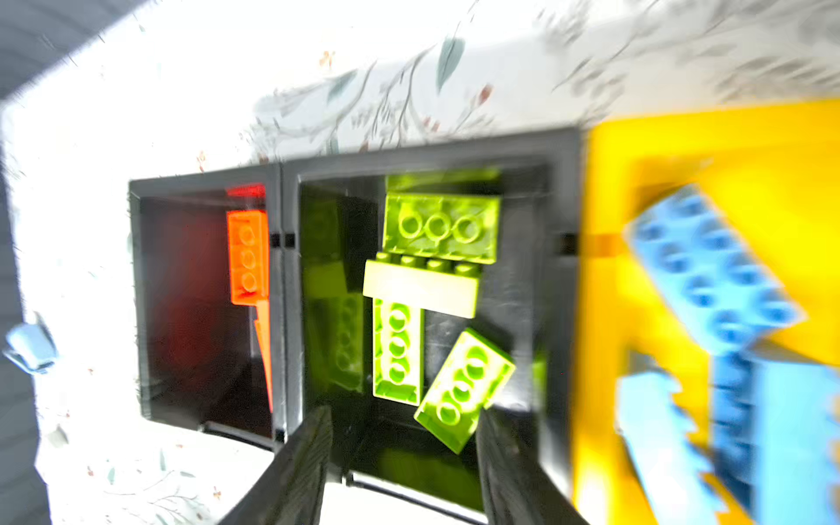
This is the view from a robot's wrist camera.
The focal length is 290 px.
Prompt: Would the hand remain short of the yellow bin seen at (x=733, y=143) following a 9 mm forward move along its axis?
Response: Yes

Prompt: If the gripper moves 200 mm in the direction it points, is it still short of the green brick seen at (x=477, y=370), or not?
Response: No

Prompt: Test item: indicate whether the yellow bin is located left or right of the gripper.
Response: right

Prompt: Work out how far left or right the green brick seen at (x=477, y=370) is from the claw. (Unit: millimeters)
Response: right: 39

